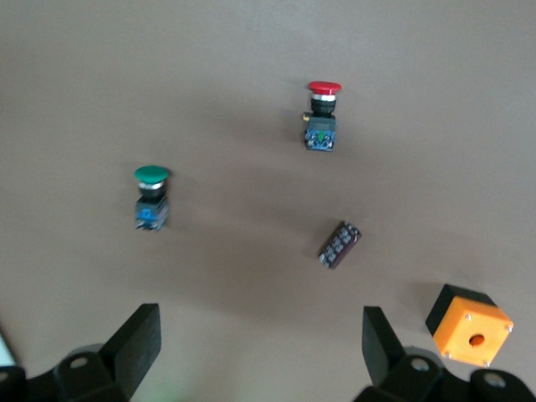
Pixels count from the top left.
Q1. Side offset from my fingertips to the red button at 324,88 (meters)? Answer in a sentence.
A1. In the left-right direction, the red button at 324,88 is displaced from the claw by 0.054 m to the right.

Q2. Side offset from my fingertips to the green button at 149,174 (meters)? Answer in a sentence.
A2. In the left-right direction, the green button at 149,174 is displaced from the claw by 0.156 m to the left.

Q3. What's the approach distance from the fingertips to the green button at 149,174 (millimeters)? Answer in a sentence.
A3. The along-axis distance from the fingertips to the green button at 149,174 works out to 267 mm.

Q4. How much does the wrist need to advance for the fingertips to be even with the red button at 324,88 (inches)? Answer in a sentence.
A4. The gripper's remaining advance to be level with the red button at 324,88 is 9.6 in.

